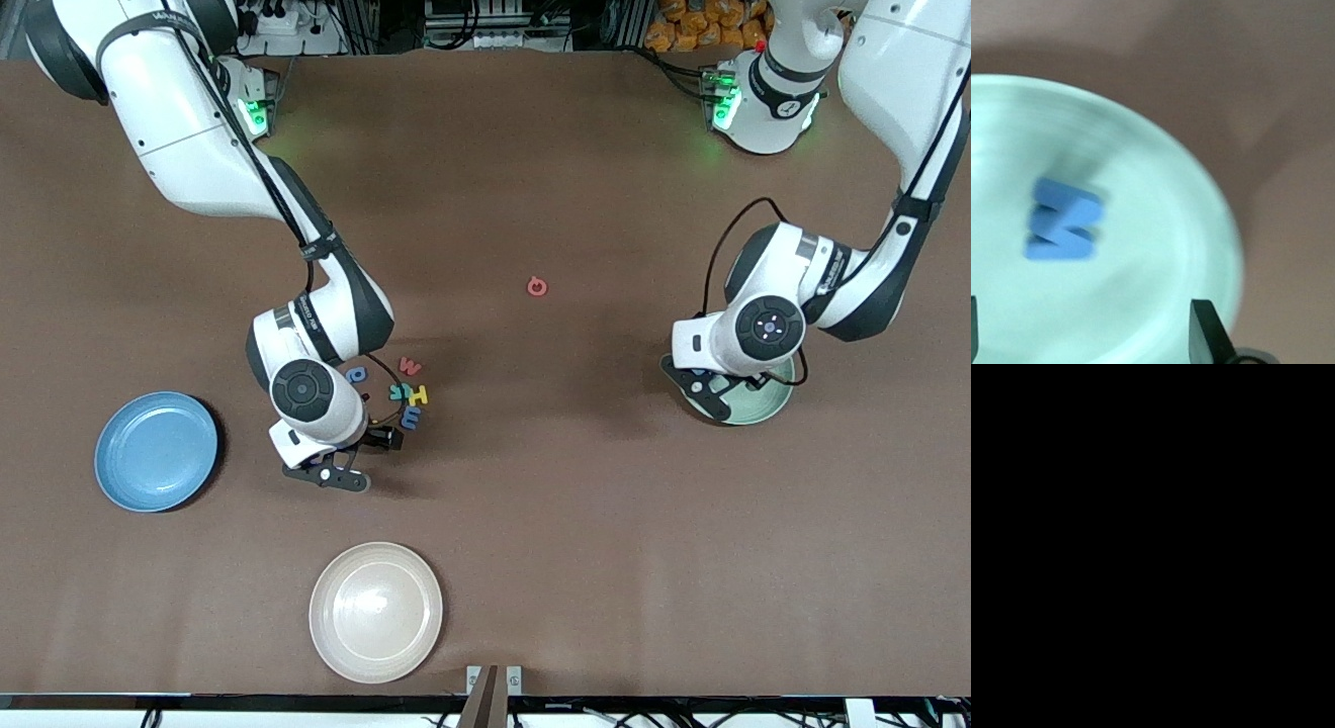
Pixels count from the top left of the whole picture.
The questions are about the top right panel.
I'm the arm. In my wrist camera, how far is the blue letter at column 1063, row 220 above or below where I'm pointing in millimetres? Roughly is fine. up by 35
In the direction the fingers point, how far is the blue letter at column 1063, row 220 ahead of the jaws in millimetres? Roughly is fine. 28
Where does the blue letter at column 1063, row 220 sit, left or right, with respect to the gripper? left
